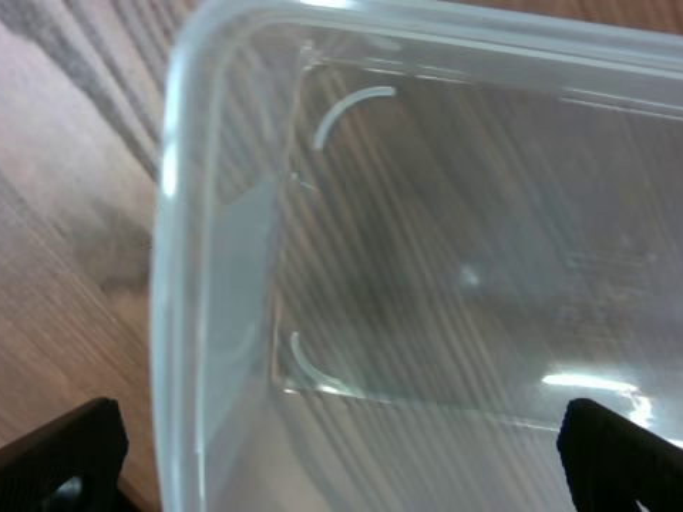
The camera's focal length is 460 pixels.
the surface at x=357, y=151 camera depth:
19.3 cm
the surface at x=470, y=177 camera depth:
19.4 cm
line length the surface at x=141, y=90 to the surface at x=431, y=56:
11.8 cm
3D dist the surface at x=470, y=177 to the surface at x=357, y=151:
4.8 cm
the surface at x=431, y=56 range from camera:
17.8 cm
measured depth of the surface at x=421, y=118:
18.7 cm
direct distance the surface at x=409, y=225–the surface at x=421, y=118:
4.6 cm
